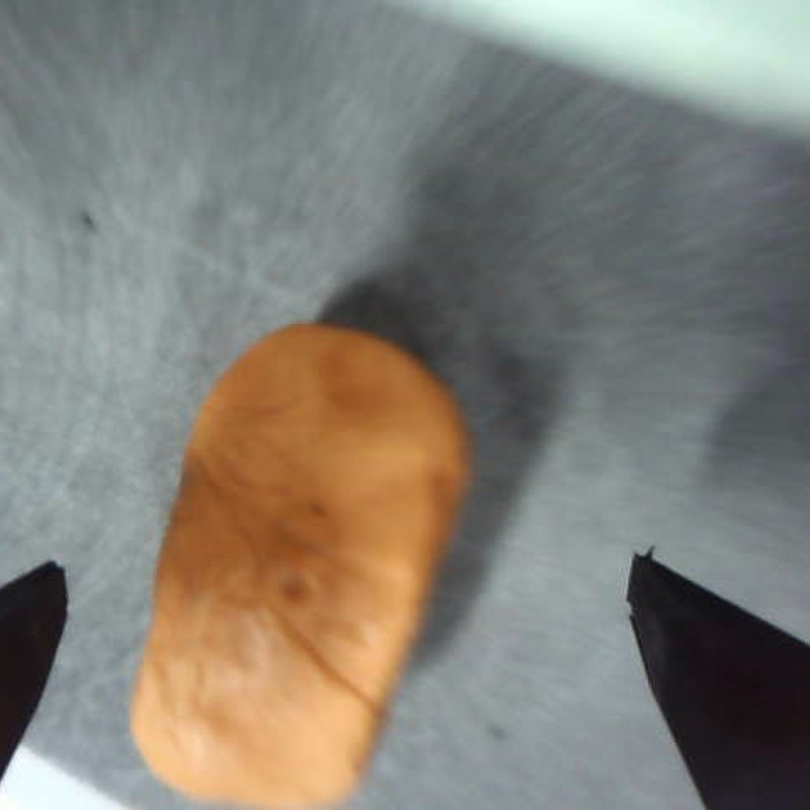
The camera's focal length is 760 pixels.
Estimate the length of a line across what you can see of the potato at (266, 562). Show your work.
Physical size: about 4.9 cm
Opposite edges: (166, 536), (426, 604)
Size in pixels = sqrt((426 - 166)^2 + (604 - 536)^2) = 269 px
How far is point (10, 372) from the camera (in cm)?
19.0
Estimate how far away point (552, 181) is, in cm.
14.8
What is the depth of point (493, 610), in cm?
16.6
